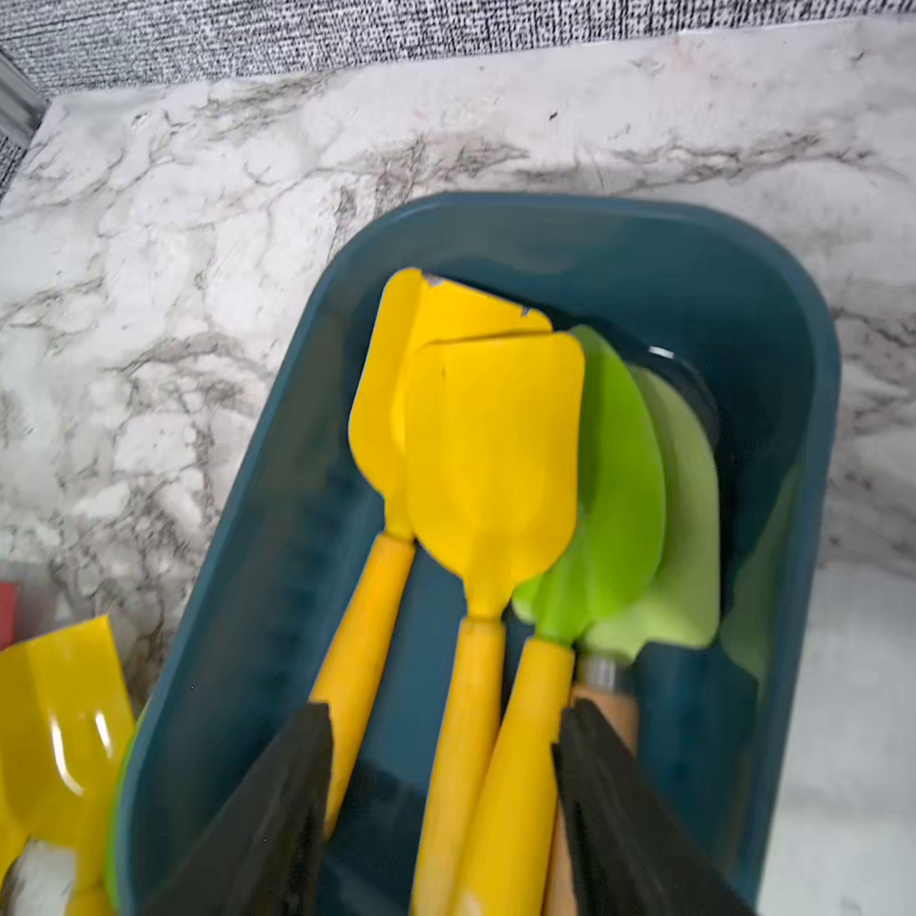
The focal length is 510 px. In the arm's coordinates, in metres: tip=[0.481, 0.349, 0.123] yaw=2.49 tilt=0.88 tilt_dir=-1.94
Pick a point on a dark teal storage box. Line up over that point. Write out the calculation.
Dark teal storage box: at (678, 278)
Going straight down, the gripper lands at: (521, 704)
Error right in the image: about 0.061 m
Error up in the image: about 0.121 m
Image right, in the arm's axes = (cos(yaw), sin(yaw)) = (cos(2.49), sin(2.49)) = (-0.795, 0.606)
Image up, in the arm's axes = (-sin(yaw), cos(yaw)) = (-0.606, -0.795)
Move = error right * image right + error up * image up = 0.061 * (-0.795, 0.606) + 0.121 * (-0.606, -0.795) = (-0.122, -0.059) m
Goal = tip + move = (0.481, 0.349) + (-0.122, -0.059) = (0.359, 0.290) m
Distance to move = sqrt((-0.122)^2 + (-0.059)^2) = 0.136 m
Lined up before moving (within 0.02 m)? 0.136 >= 0.02, so no
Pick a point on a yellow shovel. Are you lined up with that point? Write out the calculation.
Yellow shovel: at (490, 392)
Going straight down, the gripper lands at: (521, 704)
Error right in the image: about -0.004 m
Error up in the image: about 0.095 m
Image right, in the arm's axes = (cos(yaw), sin(yaw)) = (cos(2.49), sin(2.49)) = (-0.795, 0.606)
Image up, in the arm's axes = (-sin(yaw), cos(yaw)) = (-0.606, -0.795)
Move = error right * image right + error up * image up = -0.004 * (-0.795, 0.606) + 0.095 * (-0.606, -0.795) = (-0.054, -0.078) m
Goal = tip + move = (0.481, 0.349) + (-0.054, -0.078) = (0.427, 0.271) m
Distance to move = sqrt((-0.054)^2 + (-0.078)^2) = 0.095 m
Lined up (within 0.02 m)? 0.095 >= 0.02, so no
